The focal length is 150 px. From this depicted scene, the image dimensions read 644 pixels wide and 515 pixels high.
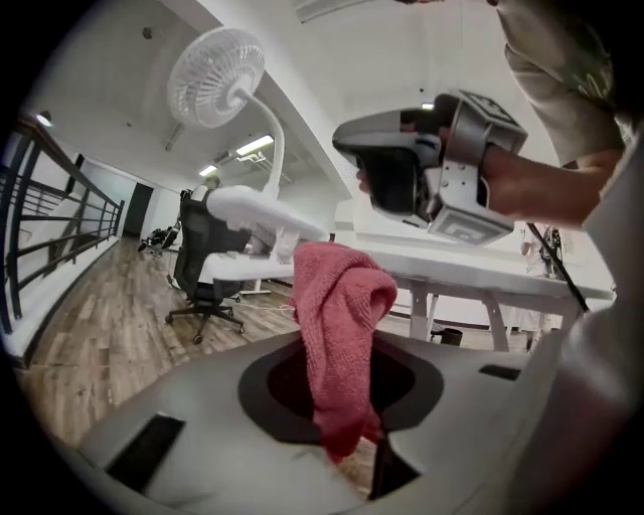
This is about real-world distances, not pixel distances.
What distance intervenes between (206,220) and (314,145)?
4.847 feet

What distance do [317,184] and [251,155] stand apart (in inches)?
65.85

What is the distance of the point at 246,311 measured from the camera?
1521 mm

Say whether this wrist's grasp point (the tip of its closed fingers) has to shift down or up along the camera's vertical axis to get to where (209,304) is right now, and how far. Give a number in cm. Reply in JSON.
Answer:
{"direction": "down", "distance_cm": 32.4}

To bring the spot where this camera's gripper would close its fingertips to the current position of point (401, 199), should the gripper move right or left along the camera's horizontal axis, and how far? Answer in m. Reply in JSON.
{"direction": "right", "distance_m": 0.057}

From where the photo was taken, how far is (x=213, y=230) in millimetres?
811

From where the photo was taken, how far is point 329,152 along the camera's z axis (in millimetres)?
1781

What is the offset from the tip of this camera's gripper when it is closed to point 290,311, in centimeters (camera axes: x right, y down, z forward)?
(-60.0, 76.9, 180.0)

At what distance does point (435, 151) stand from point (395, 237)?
2831 millimetres

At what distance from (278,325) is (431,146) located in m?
1.704

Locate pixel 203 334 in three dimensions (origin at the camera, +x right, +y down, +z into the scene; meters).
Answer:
(-0.983, 0.634, 0.840)

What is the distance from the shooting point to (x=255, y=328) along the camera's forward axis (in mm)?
1215

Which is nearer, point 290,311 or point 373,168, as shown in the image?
point 373,168

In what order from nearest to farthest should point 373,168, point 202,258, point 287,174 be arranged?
1. point 373,168
2. point 202,258
3. point 287,174

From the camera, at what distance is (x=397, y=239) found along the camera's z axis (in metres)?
2.729

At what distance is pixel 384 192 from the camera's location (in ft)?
0.459

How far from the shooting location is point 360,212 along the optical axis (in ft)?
9.684

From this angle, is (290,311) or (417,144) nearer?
(417,144)

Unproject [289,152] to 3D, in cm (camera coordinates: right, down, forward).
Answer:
(-104.1, -227.4, 305.6)

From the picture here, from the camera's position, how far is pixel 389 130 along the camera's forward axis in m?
0.105

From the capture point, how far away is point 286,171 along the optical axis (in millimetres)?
3869

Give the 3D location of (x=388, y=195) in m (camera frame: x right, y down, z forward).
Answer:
(0.054, -0.054, 0.140)

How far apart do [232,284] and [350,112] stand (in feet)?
9.190

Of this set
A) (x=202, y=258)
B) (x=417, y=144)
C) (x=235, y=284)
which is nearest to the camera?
(x=417, y=144)

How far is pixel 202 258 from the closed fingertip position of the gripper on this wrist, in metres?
1.116

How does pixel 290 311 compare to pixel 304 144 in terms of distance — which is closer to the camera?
pixel 304 144
